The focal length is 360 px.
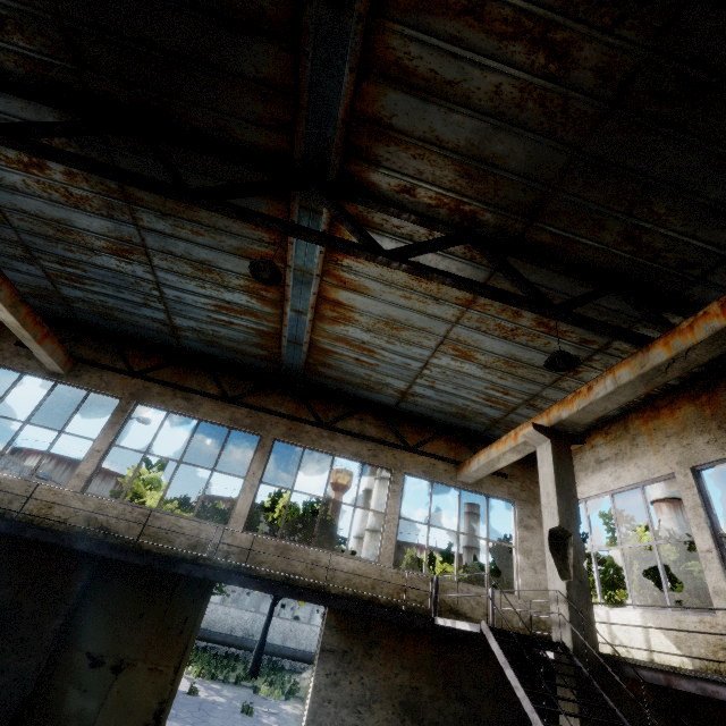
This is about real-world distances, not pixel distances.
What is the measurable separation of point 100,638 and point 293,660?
848 inches

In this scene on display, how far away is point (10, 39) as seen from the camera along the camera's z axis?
5203 mm

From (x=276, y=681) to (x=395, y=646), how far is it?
17.7m

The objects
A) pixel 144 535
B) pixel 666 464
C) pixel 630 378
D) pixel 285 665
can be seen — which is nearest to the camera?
pixel 630 378

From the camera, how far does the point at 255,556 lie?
9.16 meters

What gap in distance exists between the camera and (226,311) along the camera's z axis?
9.63 meters

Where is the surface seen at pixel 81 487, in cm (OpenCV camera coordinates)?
(-706, 311, 909)

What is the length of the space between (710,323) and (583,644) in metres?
5.19

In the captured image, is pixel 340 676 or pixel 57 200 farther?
pixel 340 676

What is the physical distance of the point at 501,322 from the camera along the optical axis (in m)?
8.00

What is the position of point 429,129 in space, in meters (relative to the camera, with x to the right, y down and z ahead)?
(0.95, -3.35, 5.22)

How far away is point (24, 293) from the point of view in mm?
10484

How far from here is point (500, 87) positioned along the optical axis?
4.66 m

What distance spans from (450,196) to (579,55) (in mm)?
2200

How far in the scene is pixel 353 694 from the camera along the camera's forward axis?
821 centimetres

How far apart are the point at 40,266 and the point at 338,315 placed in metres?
7.82

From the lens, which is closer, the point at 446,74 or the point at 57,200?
the point at 446,74

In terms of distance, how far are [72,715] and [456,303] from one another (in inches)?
453

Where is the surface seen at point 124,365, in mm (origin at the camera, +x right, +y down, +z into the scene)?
(-7195, 85, 10938)

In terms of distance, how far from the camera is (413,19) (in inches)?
170

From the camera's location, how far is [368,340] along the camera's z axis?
953 centimetres

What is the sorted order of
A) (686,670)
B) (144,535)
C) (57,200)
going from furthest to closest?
(144,535) > (57,200) > (686,670)
